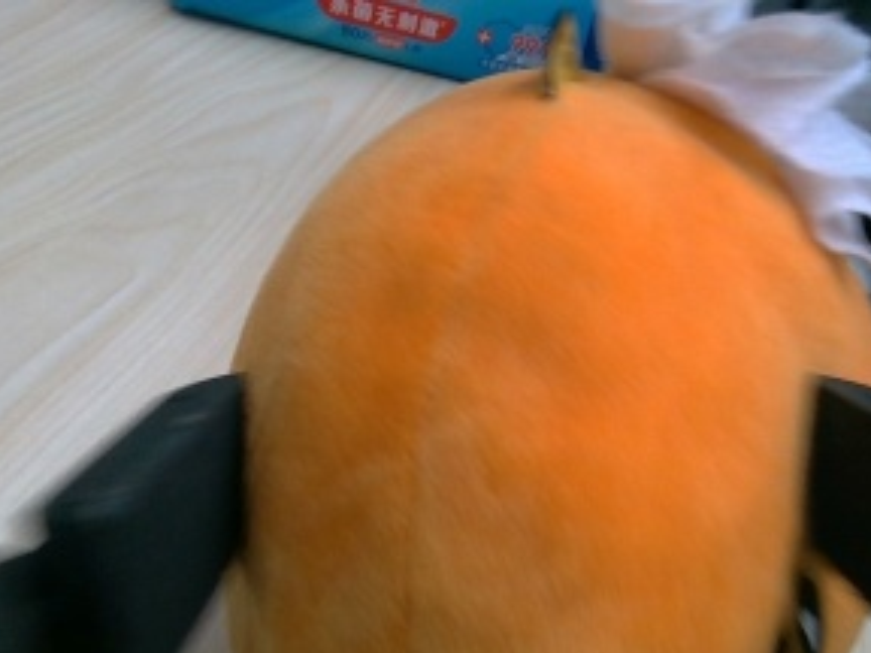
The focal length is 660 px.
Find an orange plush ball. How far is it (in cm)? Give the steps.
Position in the image: (557, 309)
Endpoints: (249, 399), (812, 399)
Size in the image = 812 - 249 = 563 px
True size ≈ 7.2 cm
Distance = focal length * true size / size in the image = 660 * 7.2 / 563 = 8.4 cm
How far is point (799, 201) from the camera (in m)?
0.092
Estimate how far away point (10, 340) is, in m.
0.165
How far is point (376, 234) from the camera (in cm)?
8.0
